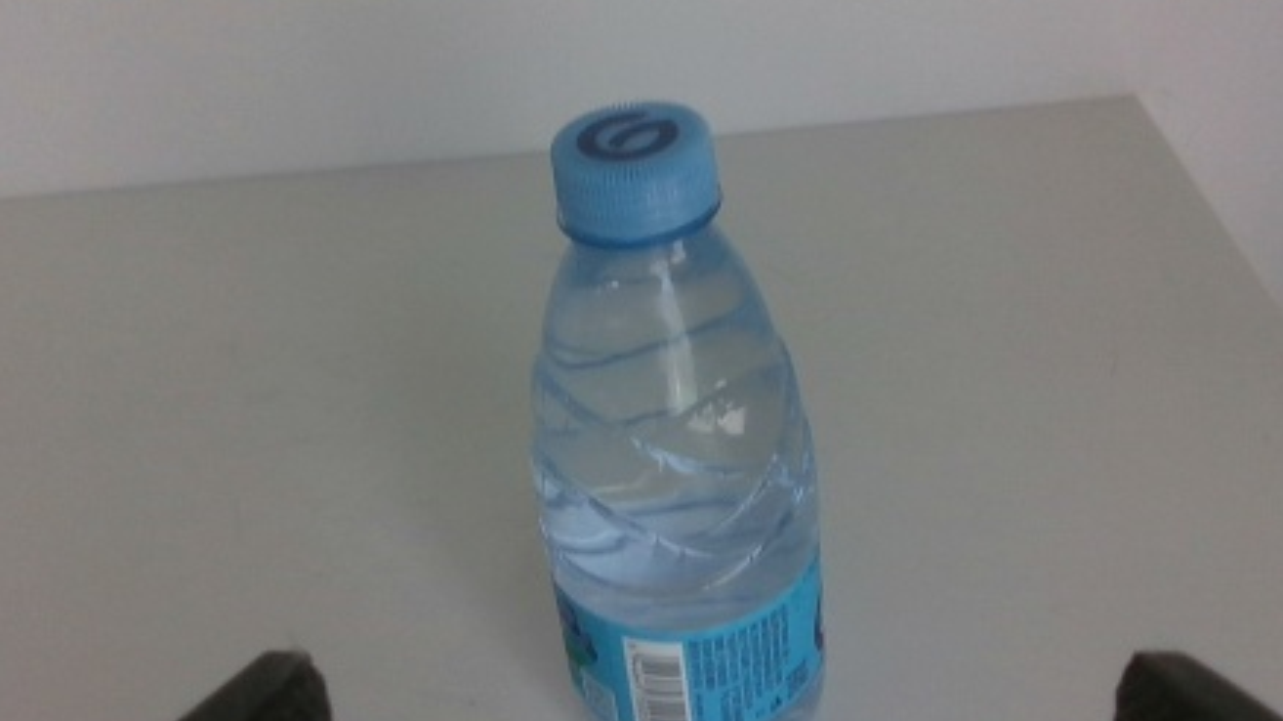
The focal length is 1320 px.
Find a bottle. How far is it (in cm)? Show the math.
Location: (675, 449)
Edges: (530, 453), (810, 425)
Size in the image = √((810 − 530)² + (453 − 425)²) = 281 px
Actual size ≈ 6.1 cm
Distance from the camera = focal length × actual size / size in the image = 1320 × 6.1 / 281 = 28.7 cm
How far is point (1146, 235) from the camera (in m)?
0.51
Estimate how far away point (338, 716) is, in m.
0.36
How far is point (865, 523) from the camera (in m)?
0.40
